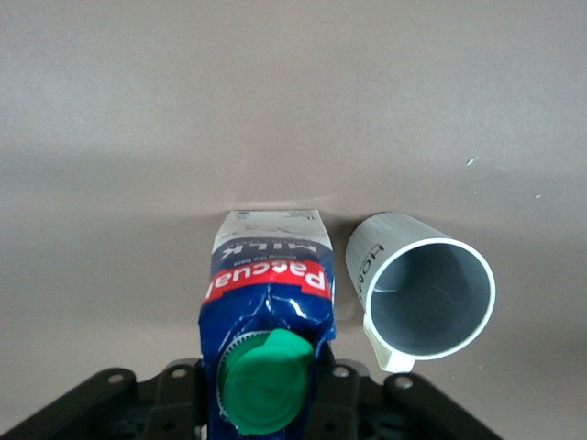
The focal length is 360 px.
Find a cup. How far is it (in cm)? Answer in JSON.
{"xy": [421, 293], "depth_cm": 29.0}
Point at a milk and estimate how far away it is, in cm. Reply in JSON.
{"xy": [269, 293], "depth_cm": 13.0}
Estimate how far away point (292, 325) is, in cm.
12.7
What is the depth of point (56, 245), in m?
0.302
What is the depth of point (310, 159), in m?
0.292
